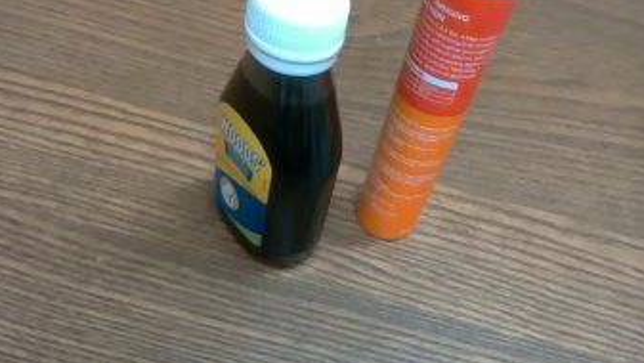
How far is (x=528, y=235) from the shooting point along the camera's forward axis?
28.4cm

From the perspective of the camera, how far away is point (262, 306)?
0.24 m

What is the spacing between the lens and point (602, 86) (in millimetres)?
374

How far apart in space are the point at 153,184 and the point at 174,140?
0.089ft

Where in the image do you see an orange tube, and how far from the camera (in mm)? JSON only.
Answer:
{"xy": [446, 64], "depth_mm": 199}

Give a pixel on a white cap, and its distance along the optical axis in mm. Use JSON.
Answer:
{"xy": [299, 18], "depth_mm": 176}

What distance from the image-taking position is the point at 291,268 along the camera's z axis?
0.25m

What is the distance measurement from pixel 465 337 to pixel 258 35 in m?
0.14

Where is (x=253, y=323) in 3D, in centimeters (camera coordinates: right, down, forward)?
(-2.6, 5.4, 23.4)

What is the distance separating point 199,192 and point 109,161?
0.04 metres

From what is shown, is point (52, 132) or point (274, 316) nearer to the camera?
point (274, 316)

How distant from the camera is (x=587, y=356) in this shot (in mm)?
245

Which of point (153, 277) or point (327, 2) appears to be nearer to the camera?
point (327, 2)

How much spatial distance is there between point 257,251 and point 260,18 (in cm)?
10.1

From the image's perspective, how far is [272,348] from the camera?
0.748 ft

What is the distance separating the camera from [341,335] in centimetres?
23.6

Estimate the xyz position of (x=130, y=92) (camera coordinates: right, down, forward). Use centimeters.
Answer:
(-9.1, -4.2, 30.5)

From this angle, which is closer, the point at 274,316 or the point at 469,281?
the point at 274,316

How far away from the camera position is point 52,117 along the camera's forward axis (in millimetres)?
287
